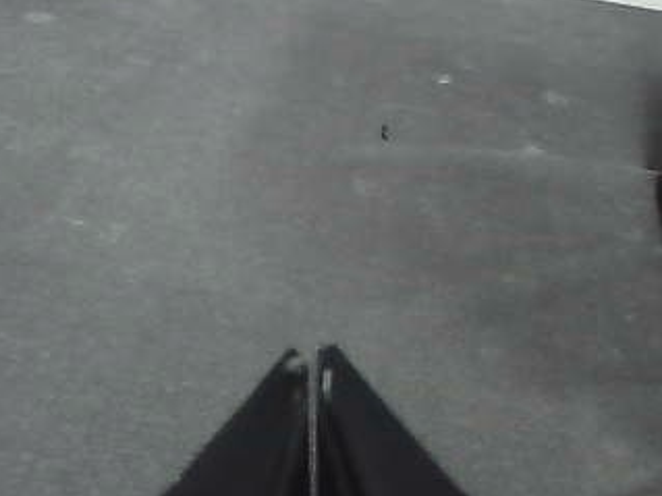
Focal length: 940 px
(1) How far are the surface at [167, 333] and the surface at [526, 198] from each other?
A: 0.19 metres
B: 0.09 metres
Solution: A
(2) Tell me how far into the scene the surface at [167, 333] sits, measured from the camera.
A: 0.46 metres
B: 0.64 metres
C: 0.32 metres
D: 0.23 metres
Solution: C
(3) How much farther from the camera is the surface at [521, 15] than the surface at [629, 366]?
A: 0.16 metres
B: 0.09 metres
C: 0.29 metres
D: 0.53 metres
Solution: C
